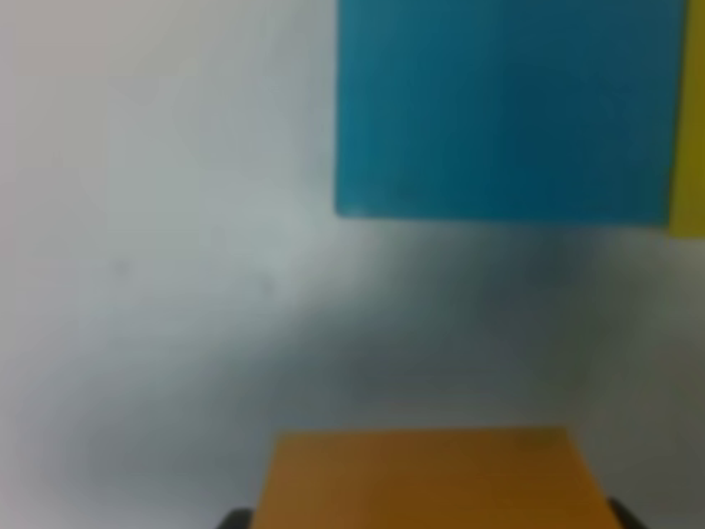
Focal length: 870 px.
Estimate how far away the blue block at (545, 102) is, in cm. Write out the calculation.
Real size ≈ 4.0 cm
Edge pixels: (339, 99), (677, 104)
Apparent size = √((677 − 339)² + (104 − 99)²) = 338 px
Depth = focal length × real size / apparent size = 870 × 4.0 / 338 = 10.3 cm
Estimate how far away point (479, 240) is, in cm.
15.2
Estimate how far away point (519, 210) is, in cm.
10.7
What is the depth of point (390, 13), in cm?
10.4
